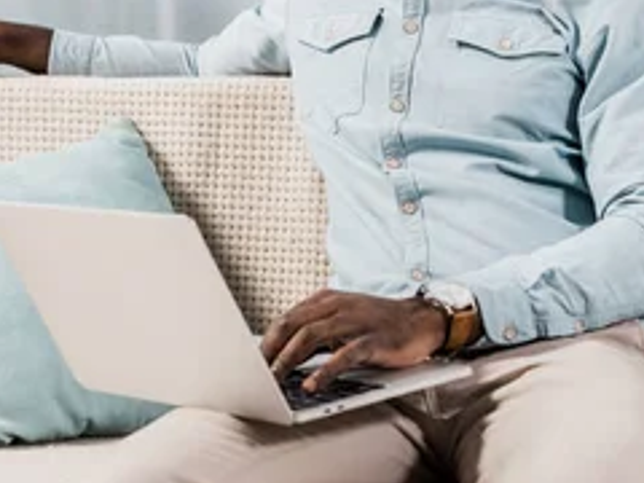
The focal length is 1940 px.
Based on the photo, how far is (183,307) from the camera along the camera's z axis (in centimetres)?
152

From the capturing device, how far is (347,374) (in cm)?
163

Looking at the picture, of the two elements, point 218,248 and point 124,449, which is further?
point 218,248

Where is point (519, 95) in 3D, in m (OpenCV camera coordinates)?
(0.19, -0.14, 1.88)

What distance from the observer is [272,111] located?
217cm

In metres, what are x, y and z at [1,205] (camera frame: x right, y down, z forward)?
(-0.27, -0.03, 1.60)

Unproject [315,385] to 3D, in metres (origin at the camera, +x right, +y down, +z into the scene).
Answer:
(-0.01, 0.12, 1.58)

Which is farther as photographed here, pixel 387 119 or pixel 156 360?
pixel 387 119

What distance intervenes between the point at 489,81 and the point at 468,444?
0.38m

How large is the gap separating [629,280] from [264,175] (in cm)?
56

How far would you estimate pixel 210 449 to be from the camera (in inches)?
63.4

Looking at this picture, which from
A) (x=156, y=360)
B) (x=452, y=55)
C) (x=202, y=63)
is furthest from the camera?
(x=202, y=63)

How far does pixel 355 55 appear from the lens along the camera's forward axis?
1.96m

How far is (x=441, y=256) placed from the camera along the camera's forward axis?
187 centimetres

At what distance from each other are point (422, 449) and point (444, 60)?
396 mm

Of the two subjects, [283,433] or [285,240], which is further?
[285,240]

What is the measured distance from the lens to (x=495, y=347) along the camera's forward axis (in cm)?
175

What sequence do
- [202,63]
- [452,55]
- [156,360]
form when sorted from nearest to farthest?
[156,360]
[452,55]
[202,63]

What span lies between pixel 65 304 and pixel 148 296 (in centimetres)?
13

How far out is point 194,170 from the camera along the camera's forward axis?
221cm

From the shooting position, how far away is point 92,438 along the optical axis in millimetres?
2065

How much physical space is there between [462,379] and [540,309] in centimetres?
9

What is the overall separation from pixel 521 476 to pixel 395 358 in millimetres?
168
